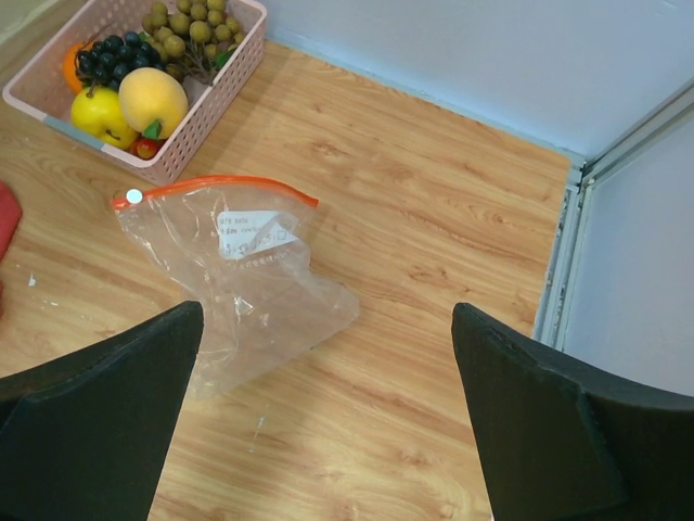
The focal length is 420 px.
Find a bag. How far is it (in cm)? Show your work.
Location: (225, 233)
Opposite edges: (204, 178), (282, 363)
Span in pixels = sqrt((282 - 204)^2 + (363 - 178)^2) = 201 px
Real span ≈ 21.9 cm
Depth = focal length * real span / span in pixels = 420 * 21.9 / 201 = 45.8 cm
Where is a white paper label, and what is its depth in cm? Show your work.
Location: (252, 232)
Opposite edges: (218, 234), (293, 234)
Span in pixels = 293 - 218 = 75 px
Real span ≈ 8.3 cm
Depth = focal length * real span / span in pixels = 420 * 8.3 / 75 = 46.5 cm
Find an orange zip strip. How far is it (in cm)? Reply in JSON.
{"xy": [119, 203], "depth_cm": 45.3}
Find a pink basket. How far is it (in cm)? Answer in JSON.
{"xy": [37, 91], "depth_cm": 53.9}
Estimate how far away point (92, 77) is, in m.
0.513
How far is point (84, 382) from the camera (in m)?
0.082
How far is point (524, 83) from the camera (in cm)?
60.7
